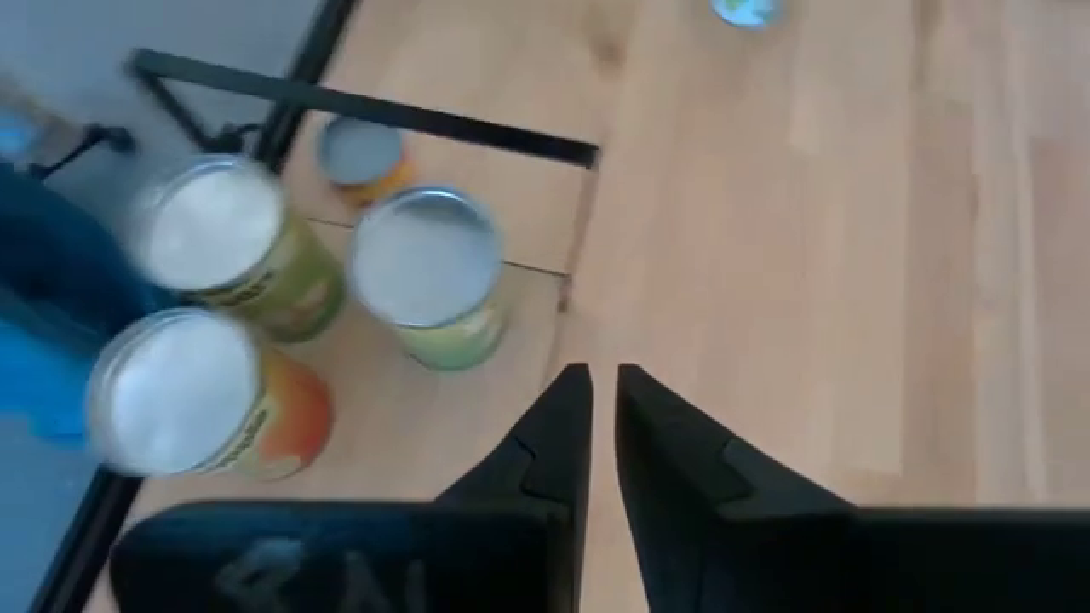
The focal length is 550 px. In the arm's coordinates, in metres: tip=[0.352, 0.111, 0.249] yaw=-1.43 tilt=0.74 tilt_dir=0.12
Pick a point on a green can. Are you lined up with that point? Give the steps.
Green can: pixel (222, 244)
Where the gripper would land, going straight down: (553, 481)
Gap right in the image ≈ -0.153 m
Gap up in the image ≈ 0.090 m
Image right, in the arm's axes = (cos(yaw), sin(yaw)) = (cos(-1.43), sin(-1.43)) = (0.140, -0.990)
Image up, in the arm's axes = (-sin(yaw), cos(yaw)) = (0.990, 0.140)
Move = gap right · image right + gap up · image up = -0.153 · (0.140, -0.990) + 0.090 · (0.990, 0.140) = (0.068, 0.164) m
Target = tip + move = (0.352, 0.111) + (0.068, 0.164) = (0.420, 0.275) m
Length of the move = √(0.068² + 0.164²) = 0.178 m
Lined up (within 0.02 m)? 0.178 ≥ 0.02, so no
